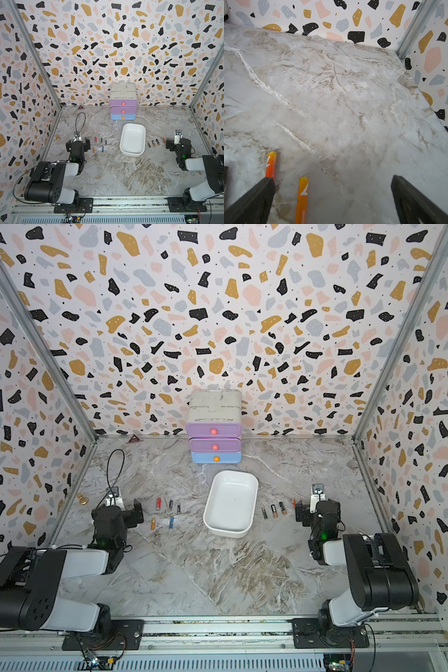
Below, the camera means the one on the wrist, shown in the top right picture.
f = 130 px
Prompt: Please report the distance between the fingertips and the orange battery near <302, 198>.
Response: 5.7 centimeters

